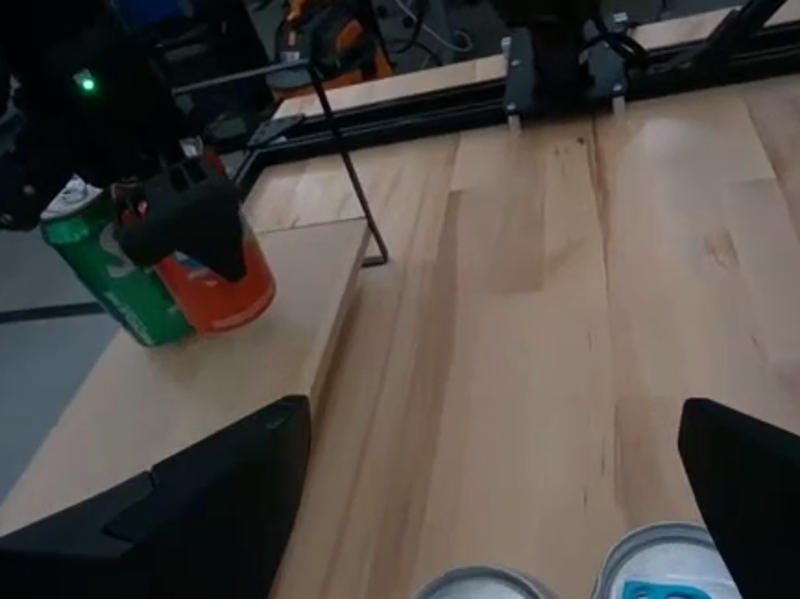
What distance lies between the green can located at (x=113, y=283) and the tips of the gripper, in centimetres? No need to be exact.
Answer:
37 cm
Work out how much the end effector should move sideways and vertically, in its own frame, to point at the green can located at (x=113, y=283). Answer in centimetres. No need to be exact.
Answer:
left 23 cm and down 5 cm
